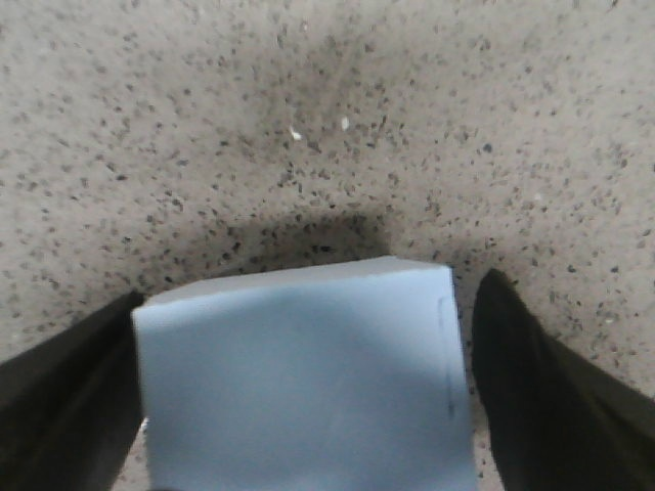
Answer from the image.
Pixel x=177, y=280 sits 0.149 m from the camera.
Pixel x=417, y=238 is at a depth of 0.154 m.
The depth of pixel x=375, y=239 is 0.153 m.
In this image, the depth of pixel x=142, y=169 is roughly 0.150 m.
